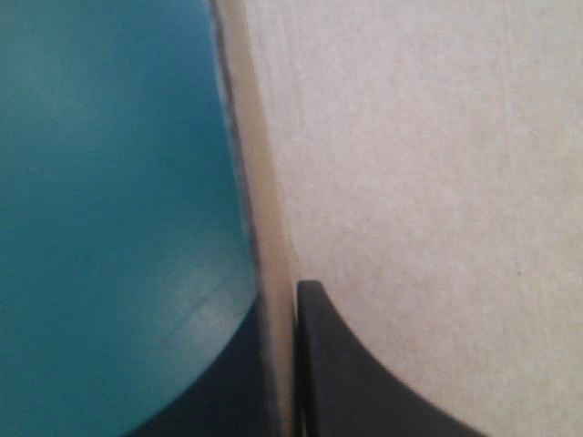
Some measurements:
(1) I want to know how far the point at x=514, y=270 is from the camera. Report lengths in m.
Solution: The point at x=514, y=270 is at a depth of 0.214 m.
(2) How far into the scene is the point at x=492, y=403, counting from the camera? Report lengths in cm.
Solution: From where the picture was taken, the point at x=492, y=403 is about 22.4 cm away.
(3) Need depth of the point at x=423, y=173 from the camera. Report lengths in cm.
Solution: The point at x=423, y=173 has a depth from the camera of 21.2 cm.
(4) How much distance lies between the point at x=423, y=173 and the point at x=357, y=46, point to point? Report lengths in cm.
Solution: Measured point to point, the point at x=423, y=173 and the point at x=357, y=46 are 6.6 cm apart.
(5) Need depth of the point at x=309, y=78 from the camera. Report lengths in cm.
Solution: The range from the camera to the point at x=309, y=78 is 21.3 cm.
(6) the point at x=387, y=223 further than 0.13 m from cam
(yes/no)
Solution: Yes.
